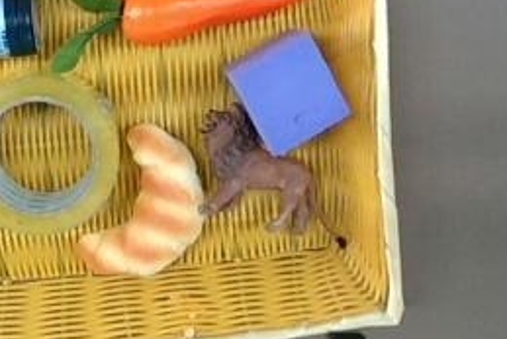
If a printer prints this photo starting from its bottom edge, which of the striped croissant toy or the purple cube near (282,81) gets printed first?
The striped croissant toy
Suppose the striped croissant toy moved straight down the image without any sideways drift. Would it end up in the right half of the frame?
No
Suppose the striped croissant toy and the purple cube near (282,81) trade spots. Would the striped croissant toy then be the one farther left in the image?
No
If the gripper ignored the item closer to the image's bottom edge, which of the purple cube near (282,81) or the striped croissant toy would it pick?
The purple cube
